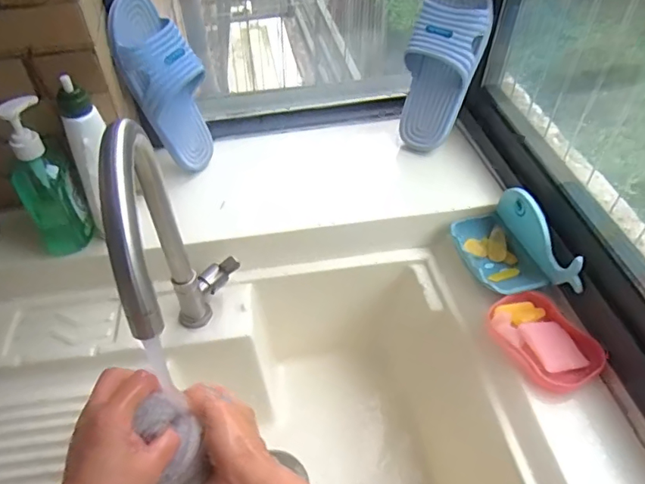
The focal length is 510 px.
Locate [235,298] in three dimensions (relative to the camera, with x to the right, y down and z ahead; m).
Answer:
(-0.110, 0.071, 0.628)

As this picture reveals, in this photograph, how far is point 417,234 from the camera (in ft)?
2.253

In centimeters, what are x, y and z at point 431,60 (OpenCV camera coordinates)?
(14.5, -24.6, 70.9)

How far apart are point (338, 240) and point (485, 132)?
272mm

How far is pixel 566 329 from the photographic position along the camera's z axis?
1.903 ft

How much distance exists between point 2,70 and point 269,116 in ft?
1.268

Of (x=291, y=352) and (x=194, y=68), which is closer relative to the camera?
(x=194, y=68)

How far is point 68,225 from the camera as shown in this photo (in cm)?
60.8

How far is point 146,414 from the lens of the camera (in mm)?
362

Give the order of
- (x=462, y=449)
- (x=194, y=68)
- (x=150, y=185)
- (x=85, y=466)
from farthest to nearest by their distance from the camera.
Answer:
(x=462, y=449), (x=194, y=68), (x=150, y=185), (x=85, y=466)

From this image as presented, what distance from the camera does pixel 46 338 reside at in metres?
0.604

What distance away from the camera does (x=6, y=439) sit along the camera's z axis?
1.741 feet

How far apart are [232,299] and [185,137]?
0.783 ft

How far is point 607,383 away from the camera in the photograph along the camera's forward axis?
0.538 metres

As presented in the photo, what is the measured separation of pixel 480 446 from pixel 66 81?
710 mm

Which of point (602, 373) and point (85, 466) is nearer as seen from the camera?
point (85, 466)

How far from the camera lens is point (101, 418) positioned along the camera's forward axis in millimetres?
348

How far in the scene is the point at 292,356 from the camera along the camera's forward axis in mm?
770

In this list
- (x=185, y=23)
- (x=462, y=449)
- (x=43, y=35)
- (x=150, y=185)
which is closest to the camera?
(x=150, y=185)

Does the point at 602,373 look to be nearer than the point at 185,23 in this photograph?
Yes

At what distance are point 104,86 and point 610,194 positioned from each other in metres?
0.687

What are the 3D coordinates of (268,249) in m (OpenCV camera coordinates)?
(-0.070, 0.010, 0.648)

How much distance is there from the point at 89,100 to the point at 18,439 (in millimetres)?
384
